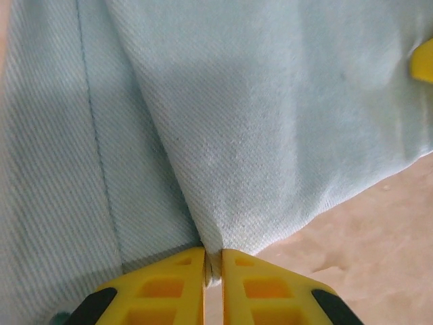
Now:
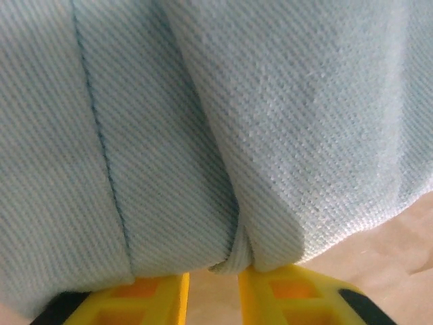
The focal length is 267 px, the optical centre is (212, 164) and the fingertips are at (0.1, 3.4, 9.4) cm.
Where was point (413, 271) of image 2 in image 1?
[315, 270]
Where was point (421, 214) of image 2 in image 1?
[318, 229]
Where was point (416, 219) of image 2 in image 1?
[314, 232]
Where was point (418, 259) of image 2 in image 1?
[318, 261]
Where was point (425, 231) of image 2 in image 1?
[322, 240]
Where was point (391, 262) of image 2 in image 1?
[299, 263]
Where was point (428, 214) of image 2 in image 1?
[323, 228]
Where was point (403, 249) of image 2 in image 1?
[307, 253]
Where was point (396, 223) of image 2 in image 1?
[300, 235]
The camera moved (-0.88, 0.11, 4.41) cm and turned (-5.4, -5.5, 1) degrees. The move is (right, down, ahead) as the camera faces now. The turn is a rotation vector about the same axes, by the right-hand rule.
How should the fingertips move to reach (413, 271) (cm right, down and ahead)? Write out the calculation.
Same point in image 1: (315, 270)
Lens distortion: small
Corrected for the turn = (315, 270) rotated by (5.4, 5.5, -1) degrees = (343, 244)
Parallax in x = 343 - 413 = -70 px
Pixels from centre = 343 - 212 = 131 px
Depth = (focal length × move right - pixels from centre × move ahead) / parallax = (267 × (-0.88) - 131 × 4.41) / (-70) = (-234.96 - 577.71) / (-70) = -812.67 / (-70) = 11.6 cm
Right of the camera ≈ 8.9 cm
Down from the camera ≈ 4.7 cm
From the fingertips = (right, down, depth) - fingertips = (8.9, 4.7, 11.6) - (0.1, 3.4, 9.4) = (8.8, 1.3, 2.2) cm
Between the fingers? no
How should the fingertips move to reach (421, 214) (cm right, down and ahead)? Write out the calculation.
Same point in image 1: (318, 229)
Lens distortion: small
Corrected for the turn = (318, 229) rotated by (5.4, 5.5, -1) degrees = (348, 203)
Parallax in x = 348 - 421 = -73 px
Pixels from centre = 348 - 212 = 136 px
Depth = (focal length × move right - pixels from centre × move ahead) / parallax = (267 × (-0.88) - 136 × 4.41) / (-73) = (-234.96 - 599.76) / (-73) = -834.72 / (-73) = 11.4 cm
Right of the camera ≈ 9.1 cm
Down from the camera ≈ 2.2 cm
From the fingertips = (right, down, depth) - fingertips = (9.1, 2.2, 11.4) - (0.1, 3.4, 9.4) = (9.0, -1.2, 2.0) cm
Between the fingers? no
